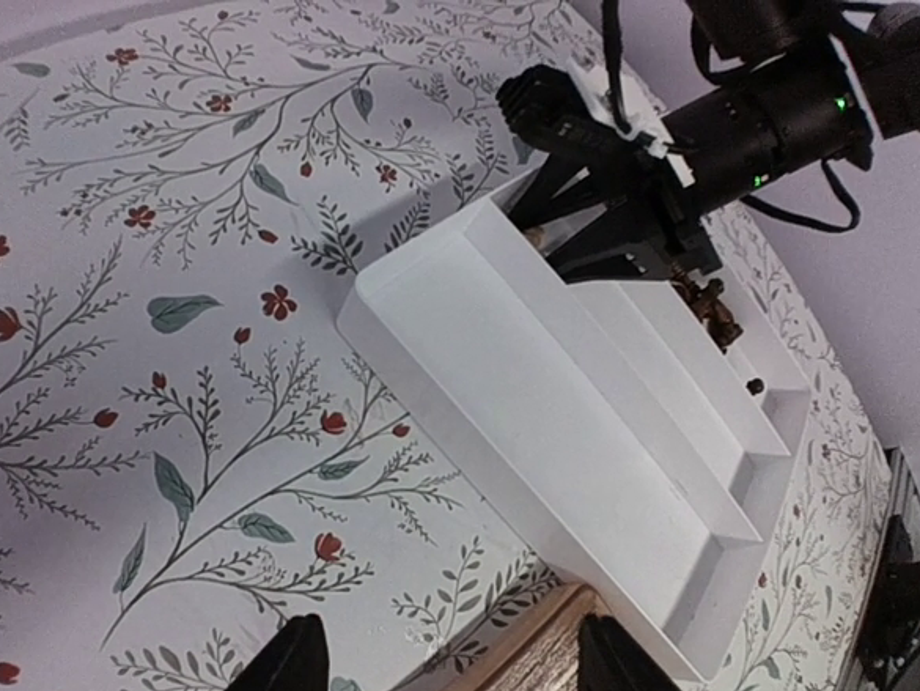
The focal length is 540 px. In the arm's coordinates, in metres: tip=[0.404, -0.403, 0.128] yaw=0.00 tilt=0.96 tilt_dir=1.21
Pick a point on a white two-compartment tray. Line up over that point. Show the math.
White two-compartment tray: pixel (587, 405)
Spot straight below the gripper: (316, 616)
Gap right in the image ≈ 0.141 m
Gap up in the image ≈ 0.112 m
Image right, in the arm's axes = (cos(yaw), sin(yaw)) = (cos(0.00), sin(0.00)) = (1.000, 0.000)
Image up, in the arm's axes = (-sin(yaw), cos(yaw)) = (0.000, 1.000)
Move = gap right × image right + gap up × image up = 0.141 × (1.000, 0.000) + 0.112 × (0.000, 1.000) = (0.141, 0.112) m
Goal = tip + move = (0.404, -0.403) + (0.141, 0.112) = (0.545, -0.291) m
Length of the move = √(0.141² + 0.112²) = 0.180 m
Lined up before moving (within 0.02 m)? 0.180 ≥ 0.02, so no
